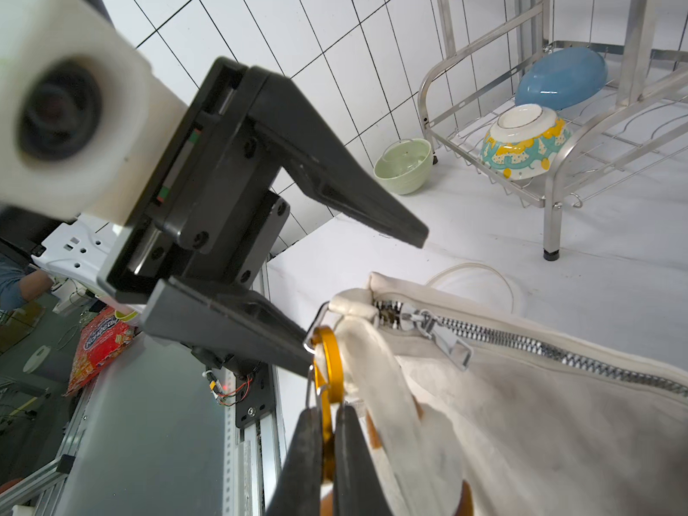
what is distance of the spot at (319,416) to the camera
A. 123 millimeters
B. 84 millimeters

B

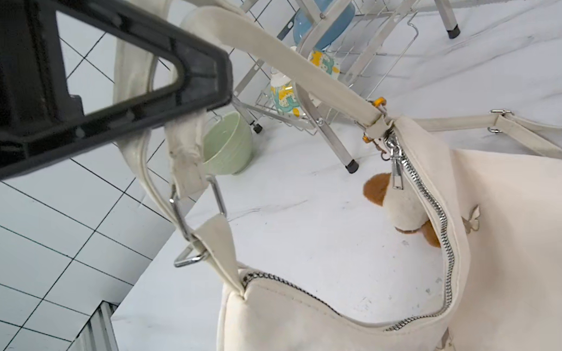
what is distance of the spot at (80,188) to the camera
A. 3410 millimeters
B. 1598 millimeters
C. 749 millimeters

C

